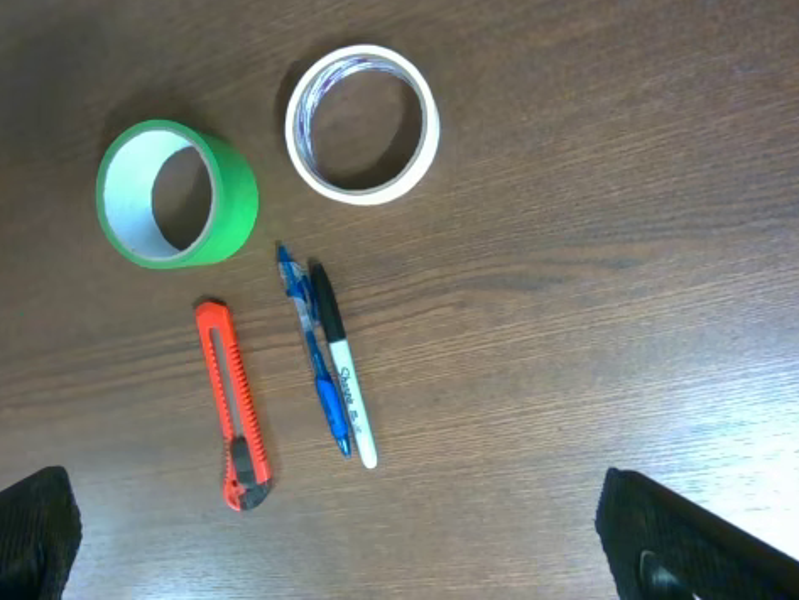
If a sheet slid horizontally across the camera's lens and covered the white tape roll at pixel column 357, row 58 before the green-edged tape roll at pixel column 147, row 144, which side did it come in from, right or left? Right
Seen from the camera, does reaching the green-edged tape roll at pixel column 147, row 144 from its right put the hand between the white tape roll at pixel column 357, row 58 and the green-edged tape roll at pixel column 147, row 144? Yes
